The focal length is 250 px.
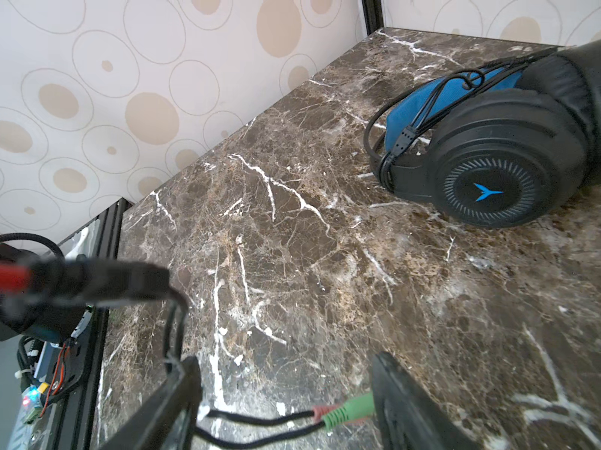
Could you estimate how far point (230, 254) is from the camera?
34.6 centimetres

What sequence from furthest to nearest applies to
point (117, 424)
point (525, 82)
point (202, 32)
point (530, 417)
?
point (202, 32) > point (117, 424) > point (525, 82) > point (530, 417)

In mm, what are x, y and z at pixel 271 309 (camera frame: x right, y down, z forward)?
(-32, 85, 274)

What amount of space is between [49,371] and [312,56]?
740mm

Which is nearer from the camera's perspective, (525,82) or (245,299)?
(525,82)

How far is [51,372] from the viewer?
333mm

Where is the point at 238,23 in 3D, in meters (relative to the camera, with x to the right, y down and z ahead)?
(-0.129, -0.390, 0.509)

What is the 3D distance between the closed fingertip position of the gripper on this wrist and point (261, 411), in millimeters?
166

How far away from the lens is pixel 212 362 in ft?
0.870

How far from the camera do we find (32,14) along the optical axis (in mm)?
382

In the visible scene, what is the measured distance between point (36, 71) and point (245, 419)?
2.032 ft

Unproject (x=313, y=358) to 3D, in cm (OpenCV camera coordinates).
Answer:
(1.1, 11.3, 23.1)

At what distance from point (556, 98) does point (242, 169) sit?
1.295ft

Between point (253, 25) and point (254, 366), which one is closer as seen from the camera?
point (254, 366)

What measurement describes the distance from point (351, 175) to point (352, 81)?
24.3 centimetres

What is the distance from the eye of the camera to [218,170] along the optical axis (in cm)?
49.0

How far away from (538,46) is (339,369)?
0.464 metres

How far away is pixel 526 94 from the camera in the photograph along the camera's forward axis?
0.180 metres

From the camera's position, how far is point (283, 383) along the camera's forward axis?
0.227 m

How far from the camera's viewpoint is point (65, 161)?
50.9 centimetres

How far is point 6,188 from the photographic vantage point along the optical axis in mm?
491

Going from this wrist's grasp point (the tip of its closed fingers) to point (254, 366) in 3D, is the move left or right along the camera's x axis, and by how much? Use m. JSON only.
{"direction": "left", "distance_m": 0.039}

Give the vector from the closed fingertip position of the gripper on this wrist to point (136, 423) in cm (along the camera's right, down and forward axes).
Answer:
(-3.5, -0.3, -3.4)

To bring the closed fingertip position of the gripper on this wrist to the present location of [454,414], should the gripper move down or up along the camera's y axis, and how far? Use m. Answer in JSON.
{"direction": "down", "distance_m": 0.071}

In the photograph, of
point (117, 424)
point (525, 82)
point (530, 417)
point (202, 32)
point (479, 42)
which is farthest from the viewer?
point (202, 32)

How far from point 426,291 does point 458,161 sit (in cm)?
10.4

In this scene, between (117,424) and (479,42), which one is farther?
(479,42)
